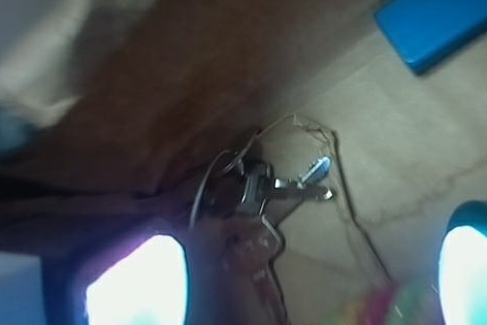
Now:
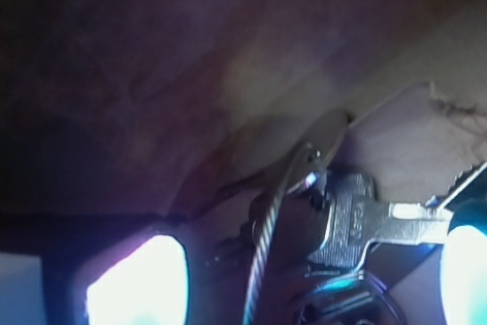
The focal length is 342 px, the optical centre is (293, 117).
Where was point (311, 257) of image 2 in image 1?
[236, 209]
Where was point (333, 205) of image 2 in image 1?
[248, 180]
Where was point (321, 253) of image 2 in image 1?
[241, 206]
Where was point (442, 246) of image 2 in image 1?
[302, 201]
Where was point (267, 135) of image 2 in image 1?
[214, 139]
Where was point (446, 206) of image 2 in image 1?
[305, 180]
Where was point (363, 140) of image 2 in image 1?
[267, 143]
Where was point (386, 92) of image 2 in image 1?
[281, 115]
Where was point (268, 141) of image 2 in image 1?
[215, 142]
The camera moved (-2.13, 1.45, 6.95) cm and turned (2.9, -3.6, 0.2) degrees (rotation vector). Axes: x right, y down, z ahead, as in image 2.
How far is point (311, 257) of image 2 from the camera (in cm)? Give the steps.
Match in image 1: (236, 209)
Lens distortion: small
With the camera's turn undone = (236, 209) rotated by (-2.9, 3.6, -0.2) degrees = (258, 227)
Disparity in x = 258 - 311 = -53 px
Pixels from centre = 258 - 293 = -35 px
Depth = (focal length × move right - pixels from centre × move ahead) / disparity = (342 × (-2.13) - (-35) × 6.95) / (-53) = (-728.46 - (-243.25)) / (-53) = -485.21 / (-53) = 9.2 cm
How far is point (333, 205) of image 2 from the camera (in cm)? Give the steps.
Match in image 1: (248, 180)
Lens distortion: small
With the camera's turn undone = (248, 180) rotated by (-2.9, 3.6, -0.2) degrees = (270, 198)
Disparity in x = 270 - 333 = -63 px
Pixels from centre = 270 - 293 = -23 px
Depth = (focal length × move right - pixels from centre × move ahead) / disparity = (342 × (-2.13) - (-23) × 6.95) / (-63) = (-728.46 - (-159.85)) / (-63) = -568.61 / (-63) = 9.0 cm
